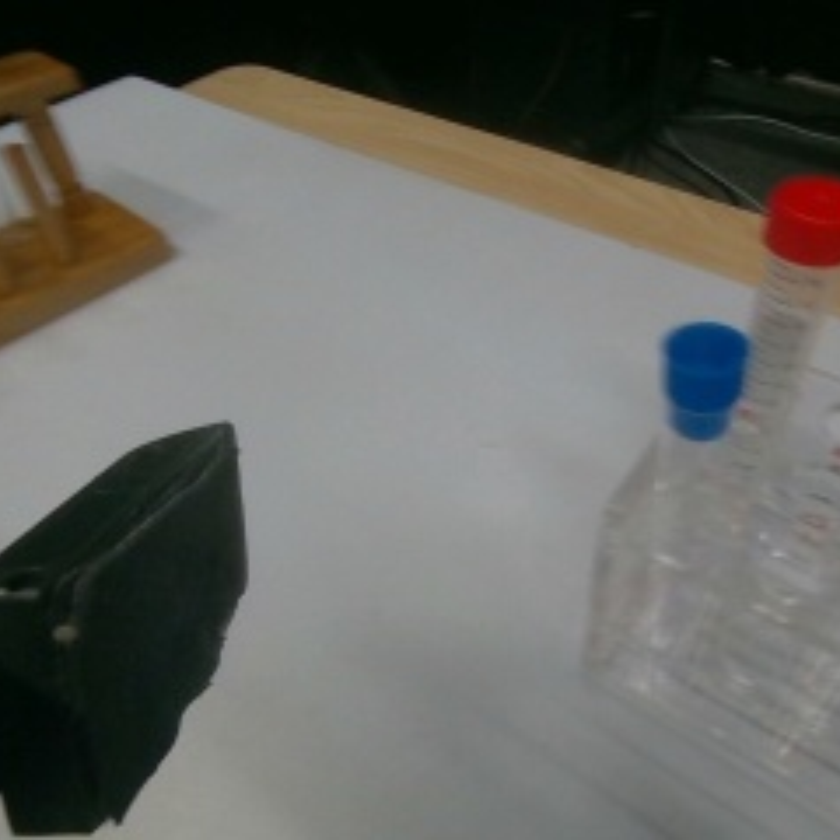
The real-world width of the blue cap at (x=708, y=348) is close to 1.4 cm.
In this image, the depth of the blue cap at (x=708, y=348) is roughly 14.3 cm.
